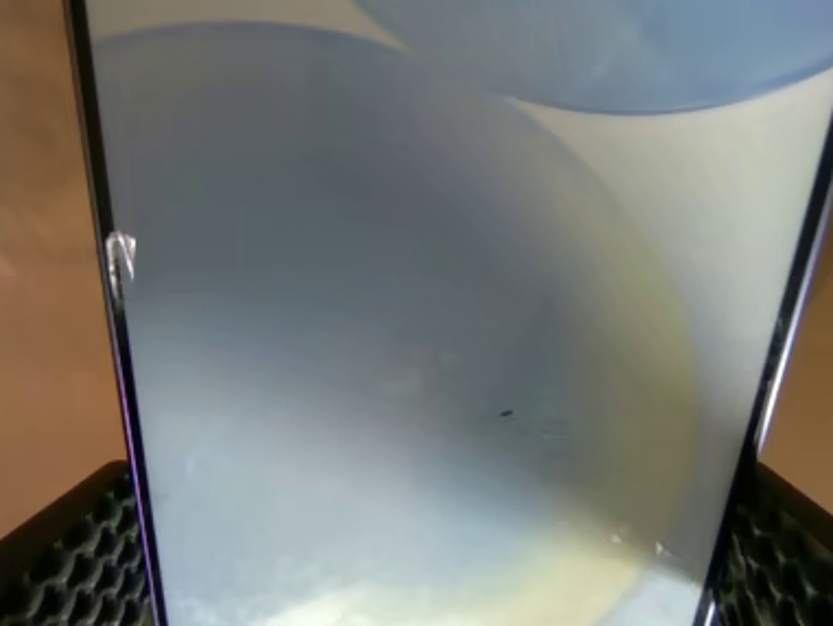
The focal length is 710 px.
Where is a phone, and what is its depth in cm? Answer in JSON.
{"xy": [471, 77], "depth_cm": 6.9}
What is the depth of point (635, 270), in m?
0.075
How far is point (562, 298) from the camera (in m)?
0.077
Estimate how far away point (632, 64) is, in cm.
6.7
